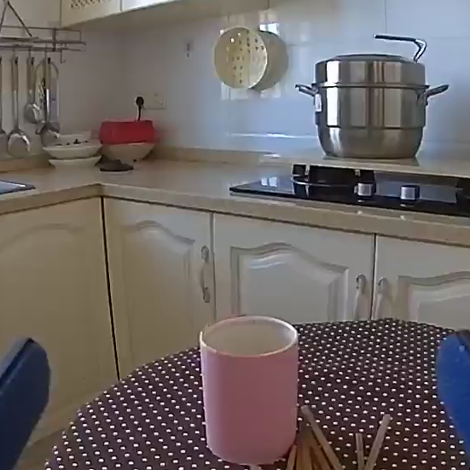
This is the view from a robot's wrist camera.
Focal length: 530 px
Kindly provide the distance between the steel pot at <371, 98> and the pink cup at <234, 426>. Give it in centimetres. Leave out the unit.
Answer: 94.7
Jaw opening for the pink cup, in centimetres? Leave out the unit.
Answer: 7.8
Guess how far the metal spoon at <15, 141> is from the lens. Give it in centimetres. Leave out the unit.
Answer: 180.5
